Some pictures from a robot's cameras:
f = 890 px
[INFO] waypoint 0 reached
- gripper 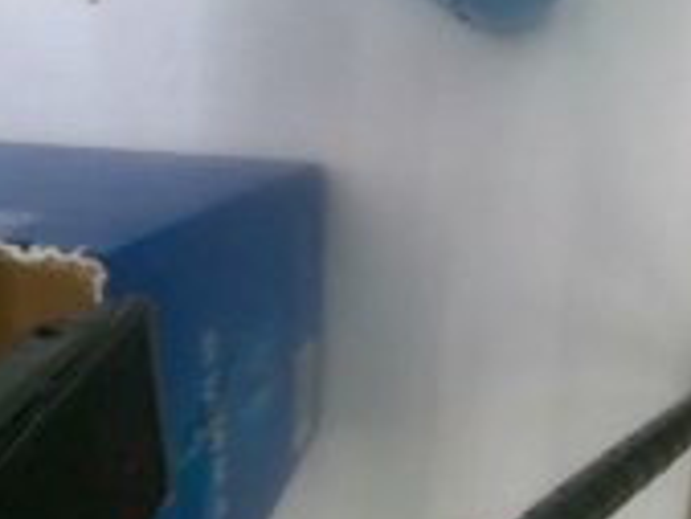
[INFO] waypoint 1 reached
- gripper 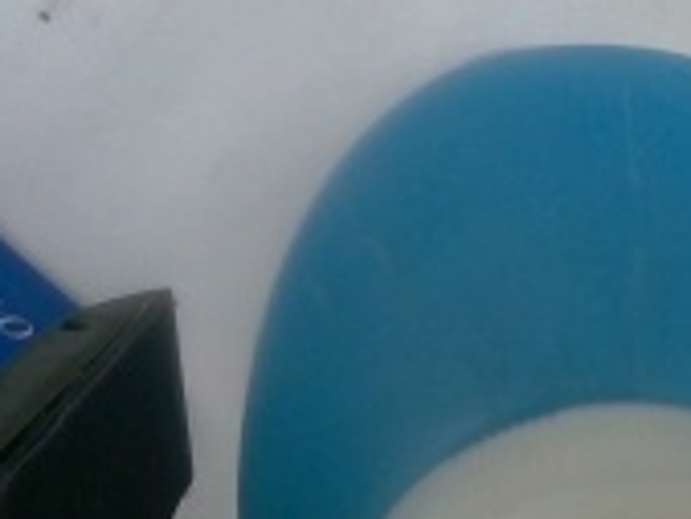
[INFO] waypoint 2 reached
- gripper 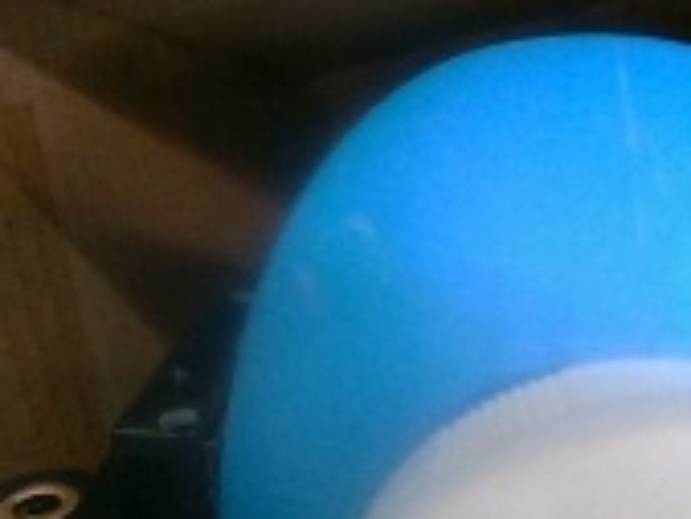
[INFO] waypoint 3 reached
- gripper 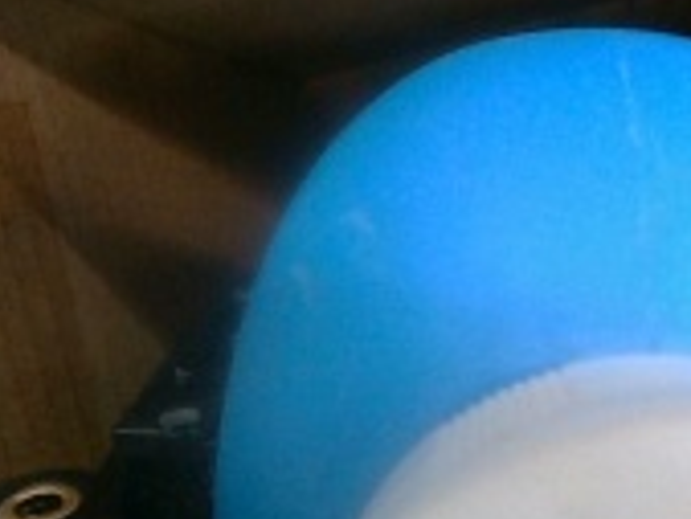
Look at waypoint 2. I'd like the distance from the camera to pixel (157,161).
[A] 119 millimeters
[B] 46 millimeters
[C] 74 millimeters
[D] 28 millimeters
A
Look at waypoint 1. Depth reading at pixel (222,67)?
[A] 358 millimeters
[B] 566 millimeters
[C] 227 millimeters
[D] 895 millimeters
C
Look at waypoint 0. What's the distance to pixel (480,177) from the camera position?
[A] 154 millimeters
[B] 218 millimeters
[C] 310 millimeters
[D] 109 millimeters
C
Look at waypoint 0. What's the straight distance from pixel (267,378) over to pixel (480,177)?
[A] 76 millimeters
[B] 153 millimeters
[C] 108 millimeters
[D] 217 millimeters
C
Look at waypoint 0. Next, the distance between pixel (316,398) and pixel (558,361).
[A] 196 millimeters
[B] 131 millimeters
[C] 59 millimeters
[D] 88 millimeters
D
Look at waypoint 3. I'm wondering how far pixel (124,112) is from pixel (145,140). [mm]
6 millimeters
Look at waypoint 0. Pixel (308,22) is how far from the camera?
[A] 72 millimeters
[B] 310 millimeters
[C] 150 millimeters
B
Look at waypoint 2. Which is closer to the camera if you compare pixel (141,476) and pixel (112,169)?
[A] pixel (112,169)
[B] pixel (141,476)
B
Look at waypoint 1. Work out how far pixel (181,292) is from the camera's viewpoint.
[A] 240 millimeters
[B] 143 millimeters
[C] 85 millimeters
A
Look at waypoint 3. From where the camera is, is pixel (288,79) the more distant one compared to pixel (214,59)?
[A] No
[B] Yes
B
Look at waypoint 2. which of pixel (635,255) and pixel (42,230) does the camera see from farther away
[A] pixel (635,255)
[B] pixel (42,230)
B
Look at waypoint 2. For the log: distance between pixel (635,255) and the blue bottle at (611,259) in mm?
2 millimeters
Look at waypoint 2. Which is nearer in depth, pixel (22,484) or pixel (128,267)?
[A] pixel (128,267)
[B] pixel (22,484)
B
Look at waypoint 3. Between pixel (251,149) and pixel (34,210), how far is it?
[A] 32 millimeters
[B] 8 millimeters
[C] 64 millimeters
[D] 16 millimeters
C
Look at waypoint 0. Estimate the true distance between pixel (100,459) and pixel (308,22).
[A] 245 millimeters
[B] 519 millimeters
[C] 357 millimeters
A
